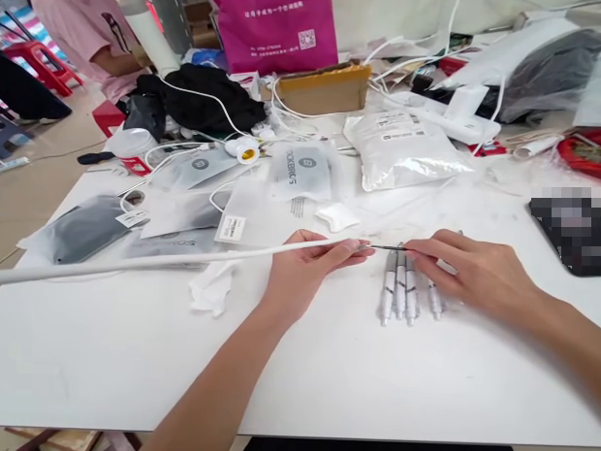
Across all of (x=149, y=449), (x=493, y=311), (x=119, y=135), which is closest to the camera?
(x=149, y=449)

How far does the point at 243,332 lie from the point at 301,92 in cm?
64.1

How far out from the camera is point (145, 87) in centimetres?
68.6

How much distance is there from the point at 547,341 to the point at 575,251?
0.660ft

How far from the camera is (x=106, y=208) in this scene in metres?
0.536

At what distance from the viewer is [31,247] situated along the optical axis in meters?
0.516

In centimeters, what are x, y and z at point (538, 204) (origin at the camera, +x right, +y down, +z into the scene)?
(35.0, -3.7, 45.0)

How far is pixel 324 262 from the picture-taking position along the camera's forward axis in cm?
33.0

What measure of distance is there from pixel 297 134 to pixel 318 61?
382 millimetres

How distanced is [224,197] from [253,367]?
340mm

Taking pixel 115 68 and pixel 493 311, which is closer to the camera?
pixel 493 311

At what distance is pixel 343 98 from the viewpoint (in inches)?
28.13

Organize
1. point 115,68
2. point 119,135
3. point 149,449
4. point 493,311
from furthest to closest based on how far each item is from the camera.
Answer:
point 115,68 > point 119,135 > point 493,311 > point 149,449

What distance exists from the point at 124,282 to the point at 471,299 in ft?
1.516

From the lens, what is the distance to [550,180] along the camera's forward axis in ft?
1.609

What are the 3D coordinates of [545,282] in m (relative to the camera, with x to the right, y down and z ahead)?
(0.326, 0.102, 0.386)

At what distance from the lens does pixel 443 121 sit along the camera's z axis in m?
0.593

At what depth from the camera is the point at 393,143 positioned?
0.535 metres

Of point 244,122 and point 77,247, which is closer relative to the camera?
point 77,247

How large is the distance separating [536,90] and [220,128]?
57.2 centimetres

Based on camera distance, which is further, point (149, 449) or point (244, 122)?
point (244, 122)

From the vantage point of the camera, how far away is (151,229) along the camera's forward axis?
19.57 inches

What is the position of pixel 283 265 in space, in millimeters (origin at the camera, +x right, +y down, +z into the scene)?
(-19, 61, 332)
